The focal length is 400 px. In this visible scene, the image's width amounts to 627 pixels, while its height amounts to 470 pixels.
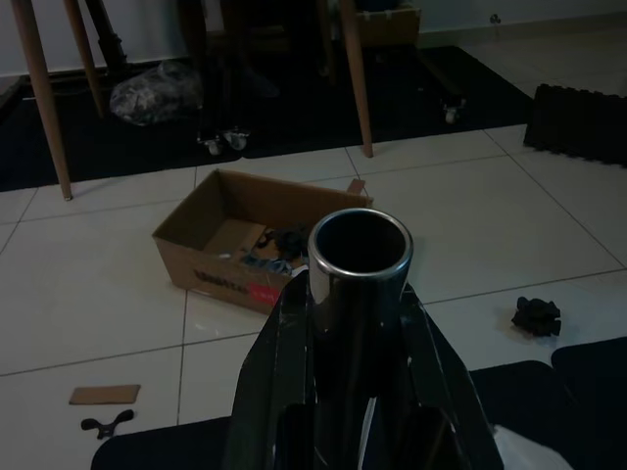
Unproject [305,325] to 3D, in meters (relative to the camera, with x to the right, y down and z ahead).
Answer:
(-0.002, 0.017, 0.075)

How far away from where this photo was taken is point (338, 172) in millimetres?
1331

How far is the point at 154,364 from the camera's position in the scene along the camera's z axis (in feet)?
2.788

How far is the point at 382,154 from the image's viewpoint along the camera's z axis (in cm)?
140.5

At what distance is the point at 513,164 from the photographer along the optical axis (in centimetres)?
132.5

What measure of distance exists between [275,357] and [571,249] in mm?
1179

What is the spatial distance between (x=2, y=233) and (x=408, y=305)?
1.462m

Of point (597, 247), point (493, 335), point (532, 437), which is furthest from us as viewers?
point (597, 247)

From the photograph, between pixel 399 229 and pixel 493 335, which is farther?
pixel 493 335

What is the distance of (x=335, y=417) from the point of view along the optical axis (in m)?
0.088

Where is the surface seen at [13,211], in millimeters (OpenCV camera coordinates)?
(-965, -73, 1259)

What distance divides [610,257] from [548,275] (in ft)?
0.623

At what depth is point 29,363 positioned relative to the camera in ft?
2.841

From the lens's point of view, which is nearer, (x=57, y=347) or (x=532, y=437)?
(x=532, y=437)

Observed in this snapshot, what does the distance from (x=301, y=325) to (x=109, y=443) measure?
85.3cm

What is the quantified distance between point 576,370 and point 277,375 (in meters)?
0.933

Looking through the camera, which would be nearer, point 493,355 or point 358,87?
point 493,355

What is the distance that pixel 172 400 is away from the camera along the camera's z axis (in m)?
0.792

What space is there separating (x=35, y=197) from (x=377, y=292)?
1.566m

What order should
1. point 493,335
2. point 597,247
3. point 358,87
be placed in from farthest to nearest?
point 358,87, point 597,247, point 493,335

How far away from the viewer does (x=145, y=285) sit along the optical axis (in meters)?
1.011

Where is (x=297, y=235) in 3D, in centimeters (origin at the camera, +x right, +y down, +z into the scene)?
(-4.8, 0.2, 101.4)

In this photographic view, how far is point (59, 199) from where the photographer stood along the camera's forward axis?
129.5 centimetres
